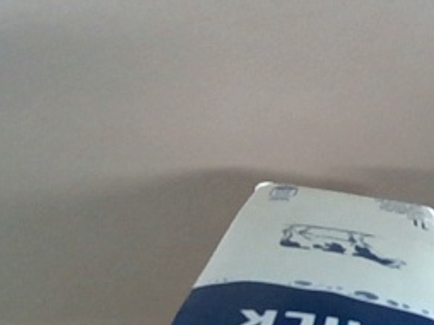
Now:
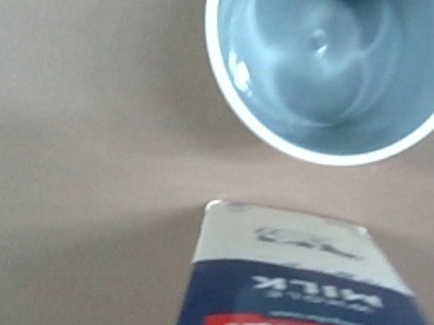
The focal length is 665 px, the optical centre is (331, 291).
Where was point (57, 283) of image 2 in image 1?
[192, 120]
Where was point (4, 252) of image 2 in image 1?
[142, 91]
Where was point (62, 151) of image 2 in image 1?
out of view
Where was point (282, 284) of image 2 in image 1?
moved
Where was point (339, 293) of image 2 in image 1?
moved
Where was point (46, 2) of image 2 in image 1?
out of view
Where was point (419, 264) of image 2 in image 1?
out of view
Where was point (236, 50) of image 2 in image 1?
out of view
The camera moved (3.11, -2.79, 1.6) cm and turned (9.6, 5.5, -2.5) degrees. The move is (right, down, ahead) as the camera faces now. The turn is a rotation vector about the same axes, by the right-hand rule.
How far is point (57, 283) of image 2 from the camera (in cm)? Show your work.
Match in image 1: (192, 120)
Lens distortion: small
Corrected for the turn = (192, 120) rotated by (-9.6, -5.5, 2.5) degrees = (134, 225)
Disparity in x = 134 - 57 = 77 px
Pixels from centre = 134 - 331 = -197 px
Depth = (focal length * move right - pixels from centre * move ahead) / disparity = (665 * 3.11 - (-197) * 1.6) / 77 = (2068.15 - (-315.2)) / 77 = 2383.35 / 77 = 31.0 cm
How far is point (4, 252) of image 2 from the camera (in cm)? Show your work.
Match in image 1: (142, 91)
Lens distortion: small
Corrected for the turn = (142, 91) rotated by (-9.6, -5.5, 2.5) degrees = (86, 194)
Disparity in x = 86 - 4 = 82 px
Pixels from centre = 86 - 331 = -245 px
Depth = (focal length * move right - pixels from centre * move ahead) / disparity = (665 * 3.11 - (-245) * 1.6) / 82 = (2068.15 - (-392)) / 82 = 2460.15 / 82 = 30.0 cm
